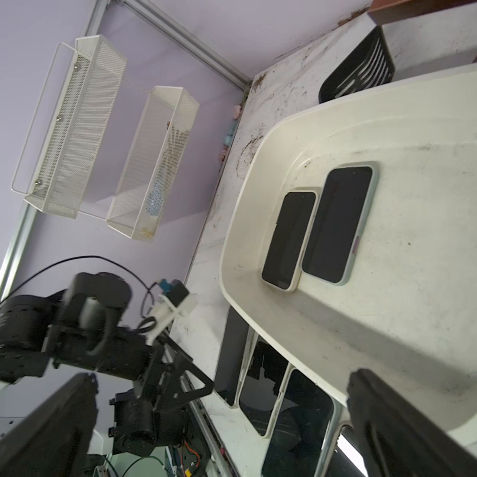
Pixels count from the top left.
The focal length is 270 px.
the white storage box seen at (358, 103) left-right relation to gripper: Right.
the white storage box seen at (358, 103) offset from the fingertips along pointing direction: 28 centimeters.
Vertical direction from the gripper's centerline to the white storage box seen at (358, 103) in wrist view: Up.
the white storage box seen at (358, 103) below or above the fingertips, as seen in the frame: Above.
